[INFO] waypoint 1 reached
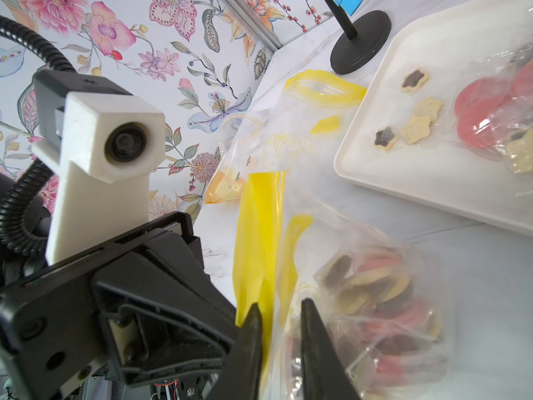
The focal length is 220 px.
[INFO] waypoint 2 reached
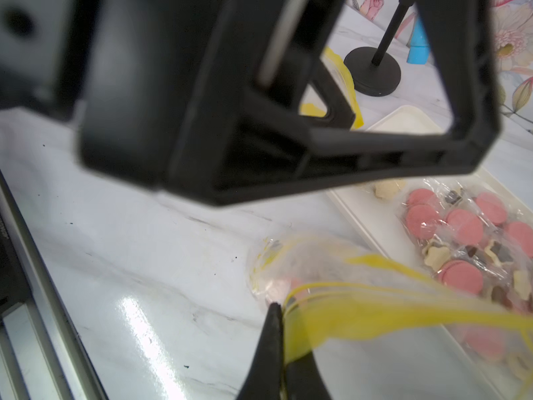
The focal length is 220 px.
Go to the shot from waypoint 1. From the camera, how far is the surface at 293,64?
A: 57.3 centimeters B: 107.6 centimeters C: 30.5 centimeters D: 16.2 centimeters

A

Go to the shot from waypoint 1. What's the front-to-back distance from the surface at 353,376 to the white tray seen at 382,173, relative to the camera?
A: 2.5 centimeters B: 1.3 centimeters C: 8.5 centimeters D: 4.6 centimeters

C

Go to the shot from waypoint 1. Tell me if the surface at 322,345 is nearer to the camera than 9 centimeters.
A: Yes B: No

A

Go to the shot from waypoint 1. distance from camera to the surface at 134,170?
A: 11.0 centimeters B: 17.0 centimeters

A

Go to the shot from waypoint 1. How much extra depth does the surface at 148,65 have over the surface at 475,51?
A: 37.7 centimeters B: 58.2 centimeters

A

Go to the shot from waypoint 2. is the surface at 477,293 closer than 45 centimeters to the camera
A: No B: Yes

B

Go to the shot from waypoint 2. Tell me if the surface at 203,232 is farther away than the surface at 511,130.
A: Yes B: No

B

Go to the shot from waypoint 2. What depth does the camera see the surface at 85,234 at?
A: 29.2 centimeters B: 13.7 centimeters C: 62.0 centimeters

A

